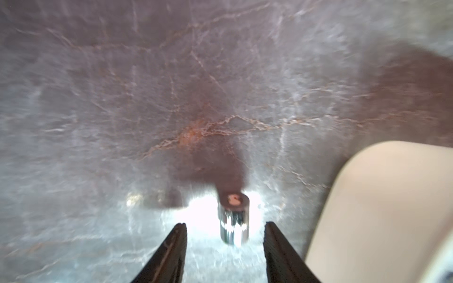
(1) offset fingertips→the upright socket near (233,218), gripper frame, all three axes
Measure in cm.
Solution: Right by 0.5 centimetres, up by 0.5 centimetres, forward by 0.4 centimetres.
